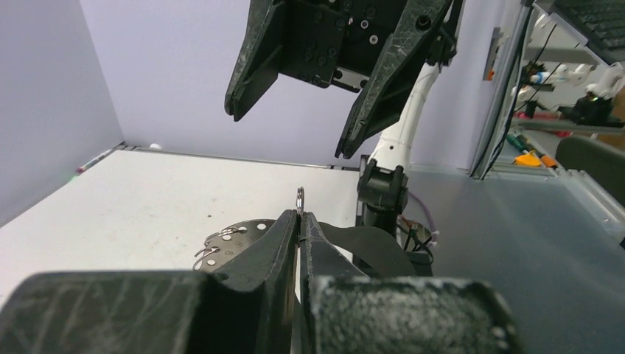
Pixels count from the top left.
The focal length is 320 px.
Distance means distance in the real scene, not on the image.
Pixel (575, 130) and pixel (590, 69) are 22.2 centimeters apart.
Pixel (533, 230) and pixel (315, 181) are 48.4 centimeters apart.
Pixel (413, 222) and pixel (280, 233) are 59.7 centimeters apart.
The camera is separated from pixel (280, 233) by 11.0 centimeters.
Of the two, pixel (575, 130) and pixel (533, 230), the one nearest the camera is pixel (533, 230).
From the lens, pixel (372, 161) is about 54.7 centimeters away.
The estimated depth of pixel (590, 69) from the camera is 114.5 centimeters.
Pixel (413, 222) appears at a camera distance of 65.9 centimeters.
